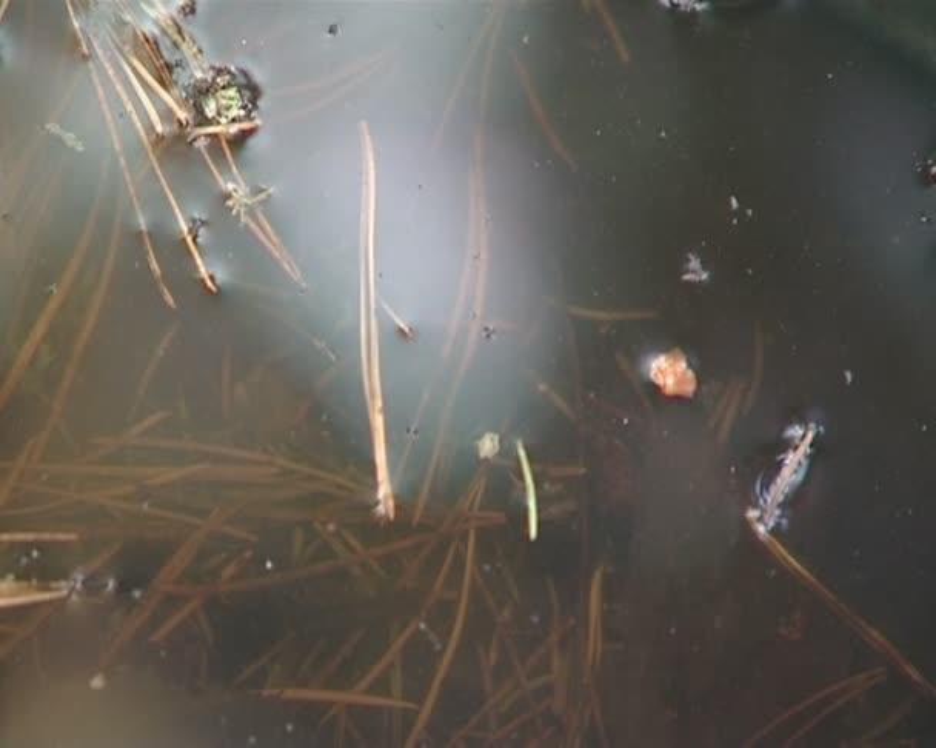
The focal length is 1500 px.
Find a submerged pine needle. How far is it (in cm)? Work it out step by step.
Location: (528, 491)
Edge pixels: (521, 439), (534, 539)
Size in pixels = √((534 − 521)² + (539 − 439)²) = 101 px
Physical size ≈ 1.4 cm
Distance from the camera = focal length × physical size / size in pixels = 1500 × 1.4 / 101 = 20.8 cm
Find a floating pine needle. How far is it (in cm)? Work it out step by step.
Location: (371, 328)
Edge pixels: (362, 122), (384, 519)
Size in pixels = √((384 − 362)² + (519 − 122)²) = 398 px
Physical size ≈ 5.4 cm
Distance from the camera = focal length × physical size / size in pixels = 1500 × 5.4 / 398 = 20.4 cm
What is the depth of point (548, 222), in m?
0.20
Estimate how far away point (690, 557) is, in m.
0.20
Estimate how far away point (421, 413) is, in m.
0.20
